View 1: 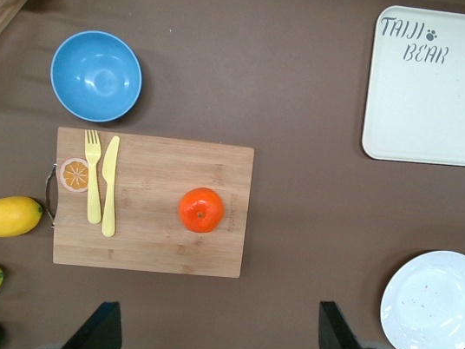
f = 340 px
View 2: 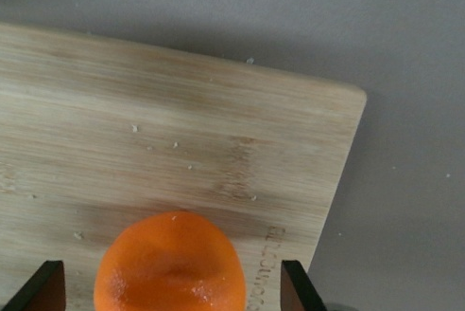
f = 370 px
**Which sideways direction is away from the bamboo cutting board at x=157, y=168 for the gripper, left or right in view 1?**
right

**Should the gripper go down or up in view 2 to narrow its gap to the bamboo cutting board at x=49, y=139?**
up

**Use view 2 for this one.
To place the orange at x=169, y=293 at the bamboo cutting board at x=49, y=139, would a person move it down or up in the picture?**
up

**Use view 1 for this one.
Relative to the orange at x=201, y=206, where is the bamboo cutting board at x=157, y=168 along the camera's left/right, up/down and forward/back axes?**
8.2 centimetres to the left / 6.1 centimetres up / 4.2 centimetres forward

